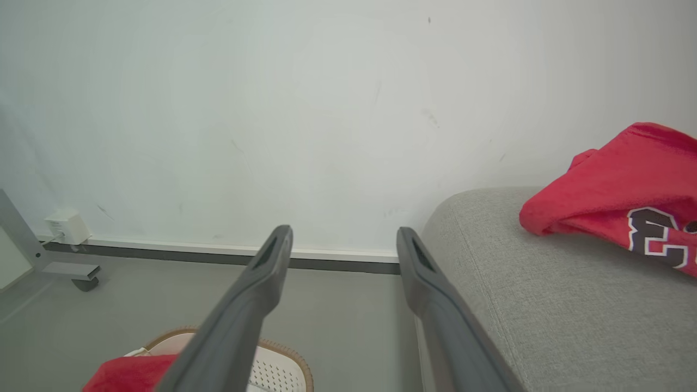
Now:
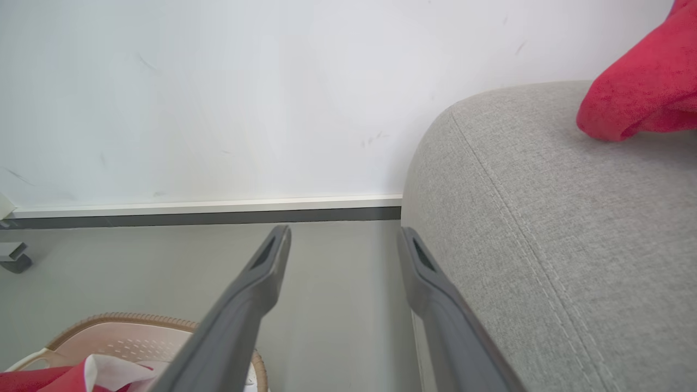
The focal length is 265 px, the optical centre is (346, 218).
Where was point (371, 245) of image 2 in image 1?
[385, 295]
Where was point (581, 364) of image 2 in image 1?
[505, 350]
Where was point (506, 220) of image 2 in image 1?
[476, 277]
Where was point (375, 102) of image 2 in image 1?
[397, 185]
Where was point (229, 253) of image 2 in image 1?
hidden
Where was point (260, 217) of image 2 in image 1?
[294, 263]
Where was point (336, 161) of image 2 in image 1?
[362, 224]
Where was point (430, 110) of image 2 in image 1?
[437, 193]
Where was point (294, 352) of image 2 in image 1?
[318, 378]
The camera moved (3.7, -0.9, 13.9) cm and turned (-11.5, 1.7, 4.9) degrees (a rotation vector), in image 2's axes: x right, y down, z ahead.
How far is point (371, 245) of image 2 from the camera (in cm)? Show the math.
Same point in image 1: (385, 295)
Lens distortion: small
Corrected for the turn = (385, 295) rotated by (11.5, -1.7, -4.9) degrees = (380, 237)
Disparity in x = 380 - 371 = 9 px, too small to triangulate
Estimated depth ~ 57.7 cm
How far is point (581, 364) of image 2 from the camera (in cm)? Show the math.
Same point in image 1: (505, 350)
Lens distortion: too large to triangulate
Estimated depth ~ 11.0 cm
